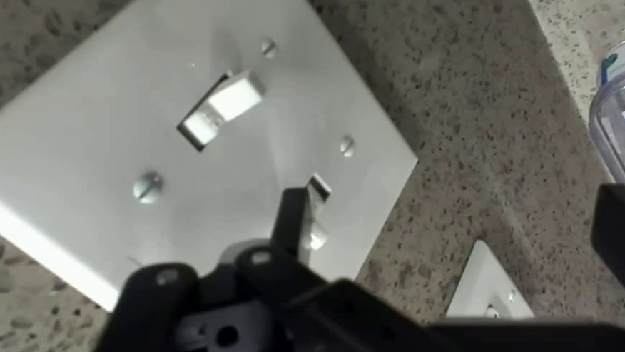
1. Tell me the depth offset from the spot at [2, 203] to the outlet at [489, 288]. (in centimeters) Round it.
13
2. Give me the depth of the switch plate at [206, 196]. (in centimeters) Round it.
15
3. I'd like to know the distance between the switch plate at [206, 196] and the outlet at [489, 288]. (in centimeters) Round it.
16
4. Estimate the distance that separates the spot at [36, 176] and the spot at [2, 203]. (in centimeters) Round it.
1
